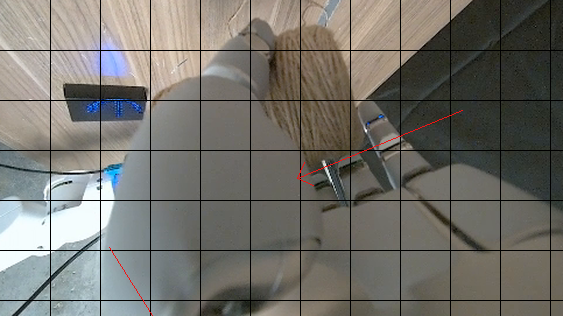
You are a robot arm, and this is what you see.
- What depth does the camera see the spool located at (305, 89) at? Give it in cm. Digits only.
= 11.6
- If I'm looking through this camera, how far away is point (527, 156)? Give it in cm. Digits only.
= 37.0
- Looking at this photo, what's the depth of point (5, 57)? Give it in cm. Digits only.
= 28.8
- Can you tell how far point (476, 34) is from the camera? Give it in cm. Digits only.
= 40.4
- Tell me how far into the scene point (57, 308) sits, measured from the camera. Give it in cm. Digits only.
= 73.3
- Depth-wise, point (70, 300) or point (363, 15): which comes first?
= point (363, 15)
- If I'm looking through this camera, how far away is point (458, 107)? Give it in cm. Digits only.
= 45.5
